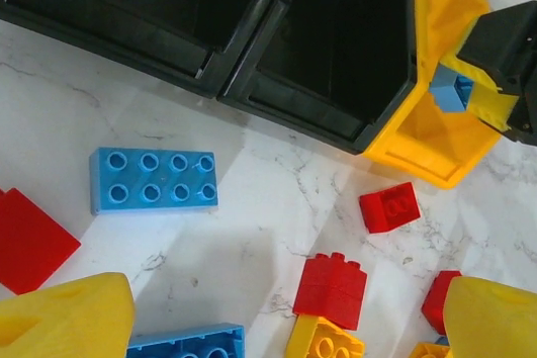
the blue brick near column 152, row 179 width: 3.1 cm.
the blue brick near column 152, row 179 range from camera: 20.3 cm.
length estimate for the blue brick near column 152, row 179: 6.5 cm.
